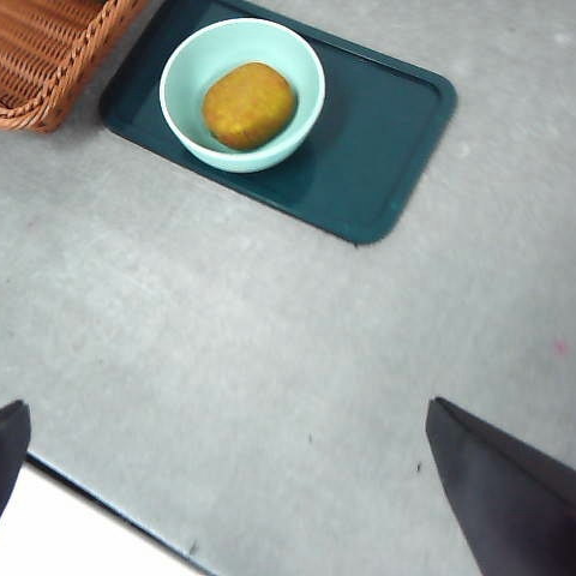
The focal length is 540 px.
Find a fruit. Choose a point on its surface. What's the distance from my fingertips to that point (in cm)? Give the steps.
Where the fingertips would meet: pixel (232, 416), depth ≈ 12.3 cm
Fruit: pixel (250, 105), depth ≈ 40.4 cm
Forward = object depth − fingertip depth = 40.4 − 12.3 = 28.1 cm
Right of the fingertips ≈ 1.5 cm
Down from the fingertips ≈ -16.5 cm
Total distance = √(forward² + right² + down²) = √(28.1² + 1.5² + (-16.5)²) = 32.6 cm
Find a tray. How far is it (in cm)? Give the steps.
Location: (376, 156)
Edges: (135, 42), (422, 171)
Size in the image = √((422 − 135)² + (171 − 42)²) = 315 px
Real size ≈ 26.9 cm
Depth = focal length × real size / size in the image = 540 × 26.9 / 315 = 46.1 cm
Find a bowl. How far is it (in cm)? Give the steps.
Location: (186, 107)
Edges: (197, 157), (285, 26)
Size in the image = √((285 − 197)² + (157 − 26)²) = 158 px
Real size ≈ 12.2 cm
Depth = focal length × real size / size in the image = 540 × 12.2 / 158 = 41.7 cm
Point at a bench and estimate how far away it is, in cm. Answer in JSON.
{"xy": [193, 349], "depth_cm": 40.4}
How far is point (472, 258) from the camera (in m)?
0.408
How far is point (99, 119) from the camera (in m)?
0.465
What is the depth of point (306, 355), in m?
0.397
